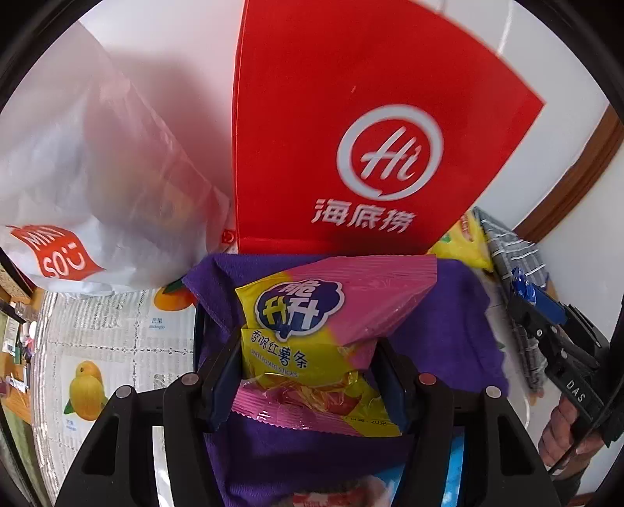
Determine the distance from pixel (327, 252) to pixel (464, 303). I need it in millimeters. Around 200 mm, point to point.
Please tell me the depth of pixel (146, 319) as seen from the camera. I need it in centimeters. That's 19.8 cm.
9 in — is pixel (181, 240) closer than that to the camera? yes
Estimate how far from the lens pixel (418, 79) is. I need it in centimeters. Pixel (418, 79) sits about 10.0 cm away.
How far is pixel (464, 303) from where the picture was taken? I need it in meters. Roughly 0.270 m.
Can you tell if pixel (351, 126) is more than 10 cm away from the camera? yes
